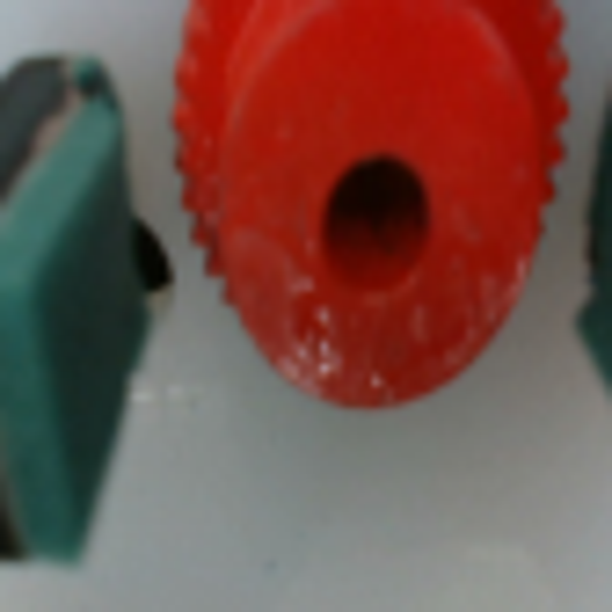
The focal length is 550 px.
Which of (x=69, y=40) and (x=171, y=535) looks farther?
(x=171, y=535)

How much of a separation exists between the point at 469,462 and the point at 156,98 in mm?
307

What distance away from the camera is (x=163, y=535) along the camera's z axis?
0.390m

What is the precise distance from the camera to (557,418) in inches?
13.95

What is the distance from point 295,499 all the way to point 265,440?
0.050 m

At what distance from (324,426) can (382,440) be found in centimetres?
4.1

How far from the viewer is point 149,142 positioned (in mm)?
296

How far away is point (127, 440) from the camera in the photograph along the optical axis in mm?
357

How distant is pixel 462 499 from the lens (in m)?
0.372

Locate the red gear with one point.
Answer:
(367, 200)

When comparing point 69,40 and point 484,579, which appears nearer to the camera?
point 69,40

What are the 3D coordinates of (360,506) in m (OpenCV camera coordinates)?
(0.036, 0.140, 0.371)

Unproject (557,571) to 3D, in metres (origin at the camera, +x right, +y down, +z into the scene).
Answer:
(0.200, 0.214, 0.396)

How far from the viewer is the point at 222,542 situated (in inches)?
15.32

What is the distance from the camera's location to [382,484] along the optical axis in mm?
366

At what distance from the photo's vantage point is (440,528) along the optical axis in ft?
1.243

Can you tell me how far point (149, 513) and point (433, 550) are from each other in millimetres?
213
